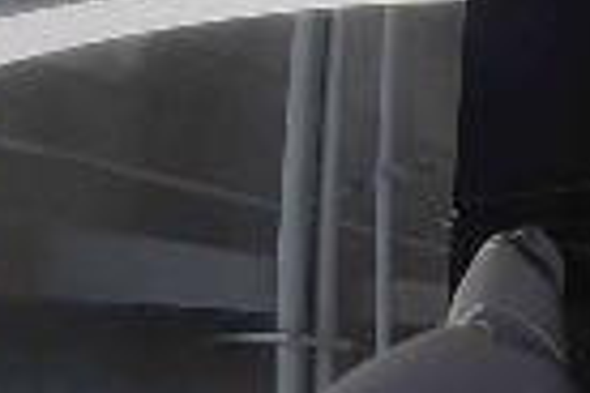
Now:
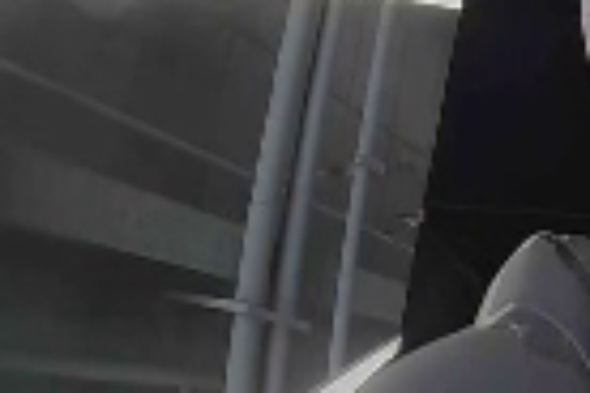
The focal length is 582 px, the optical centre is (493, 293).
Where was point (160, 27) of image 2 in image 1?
[168, 78]
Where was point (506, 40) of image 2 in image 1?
[518, 23]
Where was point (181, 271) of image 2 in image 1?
[219, 313]
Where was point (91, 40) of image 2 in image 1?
[102, 104]
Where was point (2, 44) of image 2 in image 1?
[14, 126]
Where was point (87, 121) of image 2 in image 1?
[108, 185]
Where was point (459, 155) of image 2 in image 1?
[485, 147]
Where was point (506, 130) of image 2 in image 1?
[530, 113]
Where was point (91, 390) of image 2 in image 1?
out of view
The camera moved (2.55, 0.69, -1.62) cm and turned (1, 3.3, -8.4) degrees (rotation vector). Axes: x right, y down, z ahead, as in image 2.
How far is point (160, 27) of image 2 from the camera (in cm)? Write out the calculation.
Same point in image 1: (168, 78)
Lens distortion: too large to triangulate
Estimated depth ≈ 220.1 cm
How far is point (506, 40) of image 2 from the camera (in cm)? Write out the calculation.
Same point in image 1: (518, 23)
Lens distortion: too large to triangulate
Estimated depth ≈ 151.8 cm
